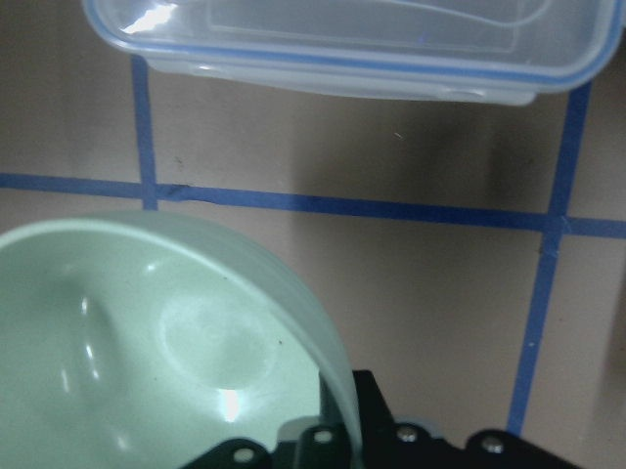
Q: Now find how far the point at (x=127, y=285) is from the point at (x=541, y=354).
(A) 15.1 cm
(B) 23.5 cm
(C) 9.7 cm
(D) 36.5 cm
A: B
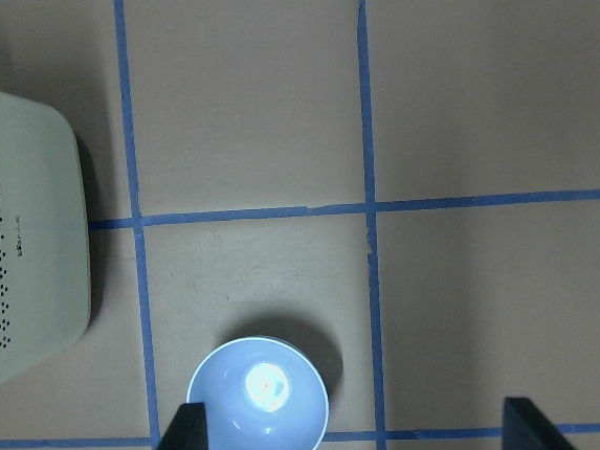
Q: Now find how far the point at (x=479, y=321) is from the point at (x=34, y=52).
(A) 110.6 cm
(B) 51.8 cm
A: B
